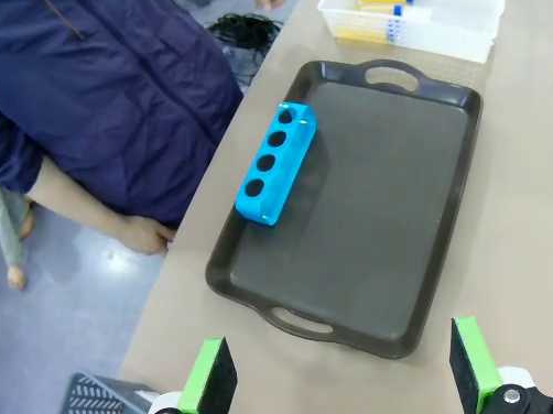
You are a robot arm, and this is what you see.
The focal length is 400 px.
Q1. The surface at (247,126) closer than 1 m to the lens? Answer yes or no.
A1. Yes.

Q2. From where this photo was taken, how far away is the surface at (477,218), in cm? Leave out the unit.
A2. 47.2

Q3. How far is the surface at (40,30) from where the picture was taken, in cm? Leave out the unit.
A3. 43.4

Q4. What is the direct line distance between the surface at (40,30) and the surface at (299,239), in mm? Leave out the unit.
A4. 457

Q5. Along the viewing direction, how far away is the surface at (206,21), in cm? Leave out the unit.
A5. 226.6

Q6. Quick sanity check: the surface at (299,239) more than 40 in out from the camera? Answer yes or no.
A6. No.

